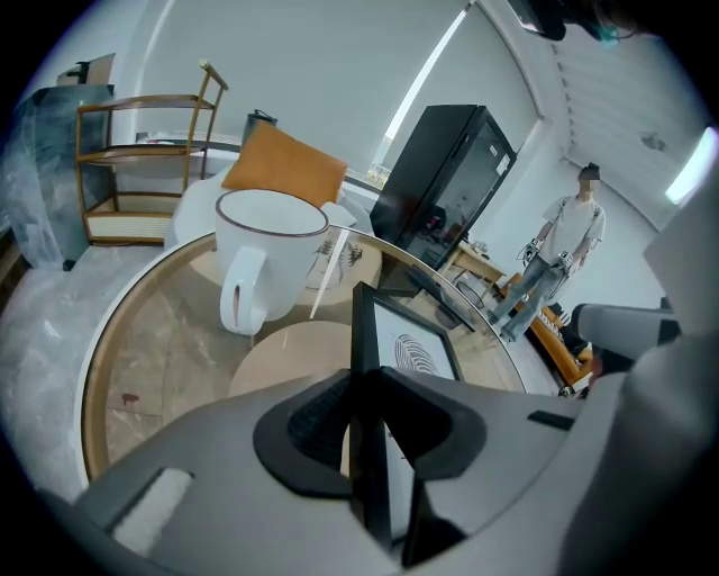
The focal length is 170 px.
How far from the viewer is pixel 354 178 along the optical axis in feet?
4.011

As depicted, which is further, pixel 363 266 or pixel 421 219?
pixel 421 219

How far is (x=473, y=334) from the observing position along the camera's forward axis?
1.128ft

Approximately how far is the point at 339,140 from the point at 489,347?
4.458 feet

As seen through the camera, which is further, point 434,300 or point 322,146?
point 322,146

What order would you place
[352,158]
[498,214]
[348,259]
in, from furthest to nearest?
[498,214] → [352,158] → [348,259]

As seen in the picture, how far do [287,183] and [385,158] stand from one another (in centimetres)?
88.5

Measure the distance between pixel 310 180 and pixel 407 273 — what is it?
2.353 feet

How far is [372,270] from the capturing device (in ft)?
1.299

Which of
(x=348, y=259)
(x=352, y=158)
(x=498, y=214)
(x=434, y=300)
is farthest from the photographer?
(x=498, y=214)

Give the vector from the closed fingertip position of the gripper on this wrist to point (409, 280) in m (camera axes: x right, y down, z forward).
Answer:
(0.089, -0.066, 0.226)

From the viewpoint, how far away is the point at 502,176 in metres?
0.616

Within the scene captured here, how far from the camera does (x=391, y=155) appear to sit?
44.63 inches

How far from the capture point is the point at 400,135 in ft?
3.331

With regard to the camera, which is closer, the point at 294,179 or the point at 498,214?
the point at 294,179

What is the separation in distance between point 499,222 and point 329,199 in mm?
2311

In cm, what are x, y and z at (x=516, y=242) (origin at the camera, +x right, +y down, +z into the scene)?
(265.2, -75.9, 226.7)

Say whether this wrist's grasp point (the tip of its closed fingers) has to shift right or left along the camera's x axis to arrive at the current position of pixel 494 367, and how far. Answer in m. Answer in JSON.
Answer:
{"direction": "right", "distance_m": 0.275}

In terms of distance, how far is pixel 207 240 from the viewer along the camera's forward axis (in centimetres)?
17.3

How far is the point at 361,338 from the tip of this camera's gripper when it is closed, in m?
0.020

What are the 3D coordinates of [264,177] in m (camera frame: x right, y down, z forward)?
(-0.427, -0.484, 0.613)

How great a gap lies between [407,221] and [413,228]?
5.0 centimetres

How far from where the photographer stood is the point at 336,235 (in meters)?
0.354

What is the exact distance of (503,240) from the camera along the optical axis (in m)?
2.180

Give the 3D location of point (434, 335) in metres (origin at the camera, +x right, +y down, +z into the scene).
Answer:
(0.078, 0.053, 0.170)

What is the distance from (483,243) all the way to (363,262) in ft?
5.796
